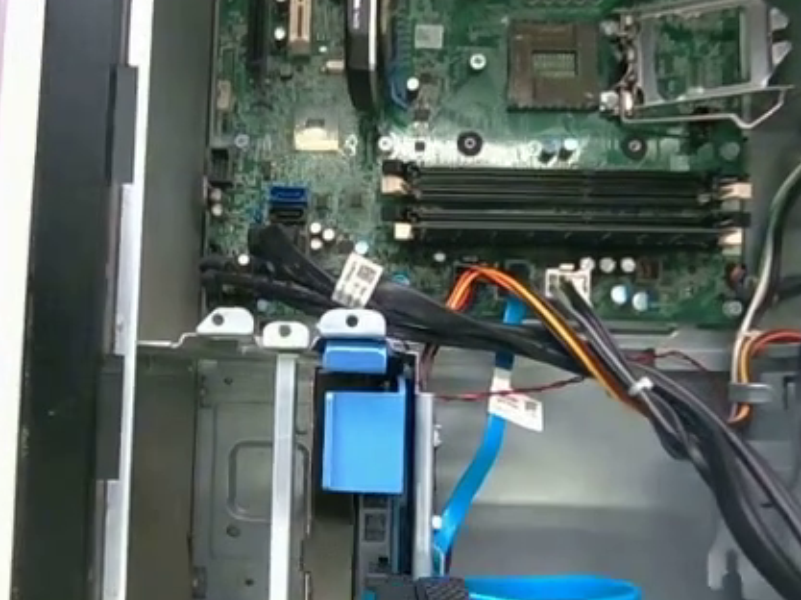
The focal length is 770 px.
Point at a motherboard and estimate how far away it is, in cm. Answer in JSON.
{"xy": [485, 54], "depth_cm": 35.3}
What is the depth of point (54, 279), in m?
0.19
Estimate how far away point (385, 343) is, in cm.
20.5
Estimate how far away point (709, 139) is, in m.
0.34
